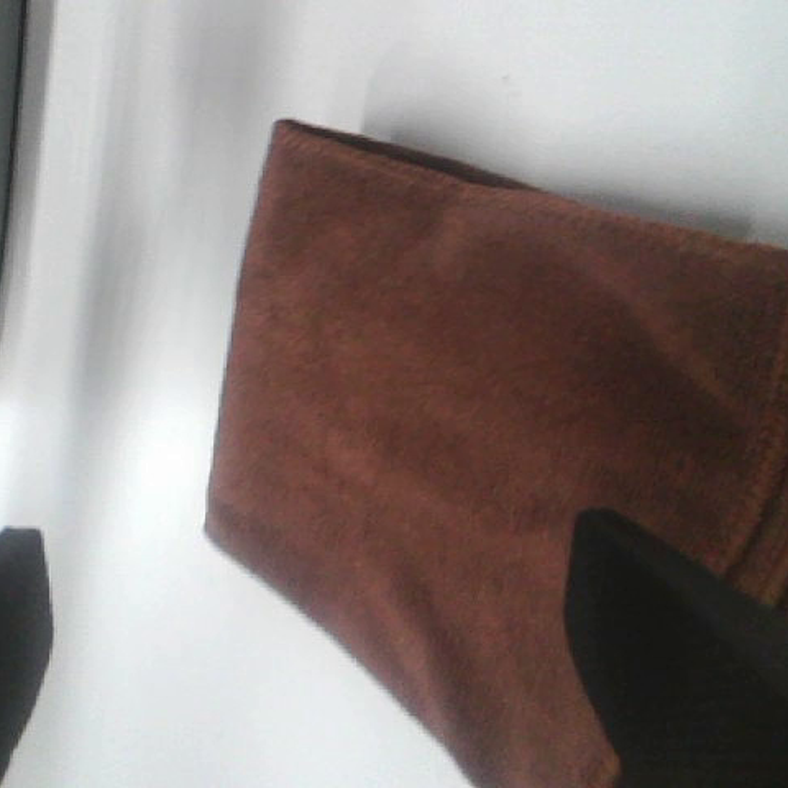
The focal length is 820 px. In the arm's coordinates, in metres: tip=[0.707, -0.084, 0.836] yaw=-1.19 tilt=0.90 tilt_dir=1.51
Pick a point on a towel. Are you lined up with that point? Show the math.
Towel: pixel (494, 476)
Spot straight below the gripper: (511, 526)
Error right in the picture: about -0.004 m
Error up in the picture: about 0.009 m
Picture right, in the arm's axes = (cos(yaw), sin(yaw)) = (cos(-1.19), sin(-1.19)) = (0.372, -0.928)
Picture up, in the arm's axes = (-sin(yaw), cos(yaw)) = (0.928, 0.372)
Move = error right * picture right + error up * picture up = -0.004 * (0.372, -0.928) + 0.009 * (0.928, 0.372) = (0.007, 0.007) m
Goal = tip + move = (0.707, -0.084) + (0.007, 0.007) = (0.714, -0.077) m
Length of the move = sqrt(0.007^2 + 0.007^2) = 0.010 m
Lined up (within 0.02 m)? 0.010 < 0.02, so yes
